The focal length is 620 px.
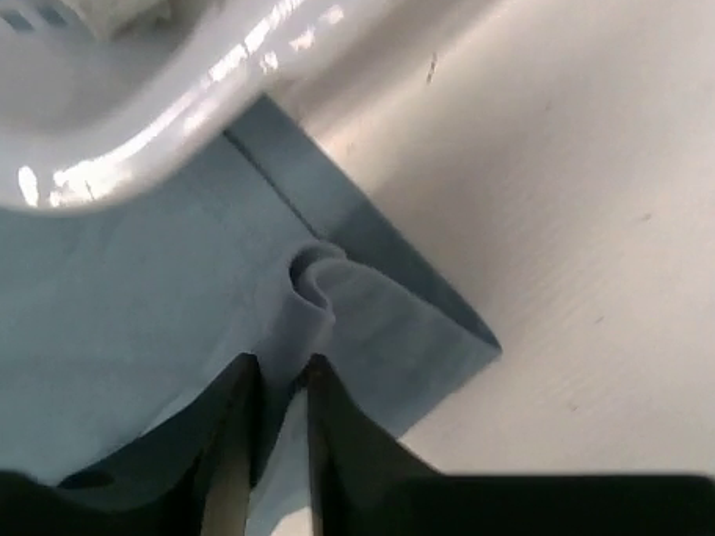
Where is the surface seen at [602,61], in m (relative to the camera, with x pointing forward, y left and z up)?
(0.206, -0.078, 0.066)

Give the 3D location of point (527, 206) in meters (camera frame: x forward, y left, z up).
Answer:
(0.218, -0.058, 0.021)

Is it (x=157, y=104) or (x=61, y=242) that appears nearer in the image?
(x=157, y=104)

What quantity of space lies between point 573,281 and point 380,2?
14.9 centimetres

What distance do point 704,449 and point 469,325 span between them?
109 millimetres

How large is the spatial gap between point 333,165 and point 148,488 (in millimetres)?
158

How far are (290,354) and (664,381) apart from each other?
16.2 cm

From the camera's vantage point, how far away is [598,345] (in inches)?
9.19

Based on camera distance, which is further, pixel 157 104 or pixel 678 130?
pixel 678 130

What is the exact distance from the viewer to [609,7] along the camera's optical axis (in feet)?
0.662

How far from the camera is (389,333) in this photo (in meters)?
0.201

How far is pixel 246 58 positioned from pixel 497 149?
0.415 feet

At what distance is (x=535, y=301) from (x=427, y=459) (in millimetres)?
76

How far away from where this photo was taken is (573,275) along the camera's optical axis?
22.5cm

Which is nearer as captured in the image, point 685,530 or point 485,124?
point 685,530

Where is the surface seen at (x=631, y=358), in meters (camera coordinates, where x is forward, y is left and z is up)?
(0.235, -0.102, -0.034)

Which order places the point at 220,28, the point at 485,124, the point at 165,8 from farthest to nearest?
the point at 485,124, the point at 165,8, the point at 220,28

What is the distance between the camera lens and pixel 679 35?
0.204 metres

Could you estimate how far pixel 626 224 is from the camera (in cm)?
22.1

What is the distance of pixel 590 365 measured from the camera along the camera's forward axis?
0.236m

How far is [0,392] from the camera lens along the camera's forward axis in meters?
0.233

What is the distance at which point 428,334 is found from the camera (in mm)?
214

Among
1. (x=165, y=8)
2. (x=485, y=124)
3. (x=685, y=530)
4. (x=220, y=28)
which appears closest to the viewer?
(x=685, y=530)
